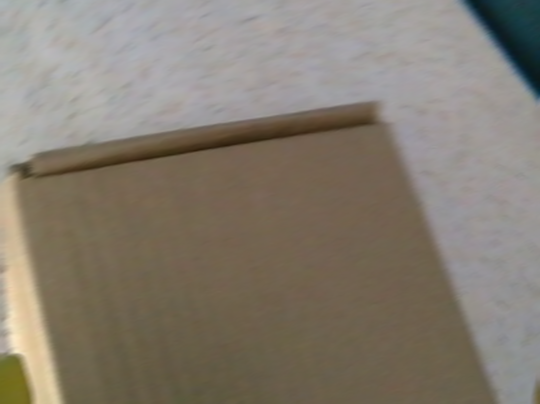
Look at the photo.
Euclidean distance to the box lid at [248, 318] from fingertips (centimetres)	8.9
